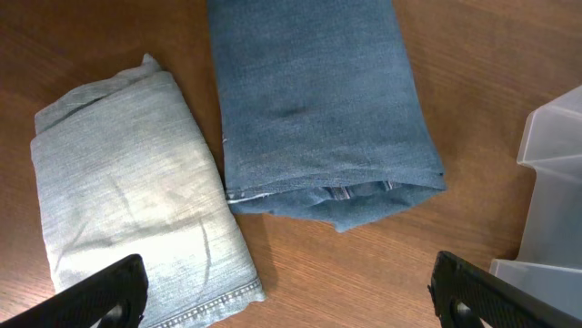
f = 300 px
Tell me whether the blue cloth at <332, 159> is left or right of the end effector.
Right
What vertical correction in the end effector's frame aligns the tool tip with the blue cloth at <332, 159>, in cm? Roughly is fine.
3 centimeters down
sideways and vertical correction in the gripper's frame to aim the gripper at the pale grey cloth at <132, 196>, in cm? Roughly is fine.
14 centimeters to the left, then 7 centimeters down
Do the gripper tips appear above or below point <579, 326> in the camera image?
Above
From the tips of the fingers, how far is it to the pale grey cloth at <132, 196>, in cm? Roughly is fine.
22 centimeters
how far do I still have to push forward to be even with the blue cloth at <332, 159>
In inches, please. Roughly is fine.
6 inches
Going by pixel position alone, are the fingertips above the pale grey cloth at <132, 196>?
No
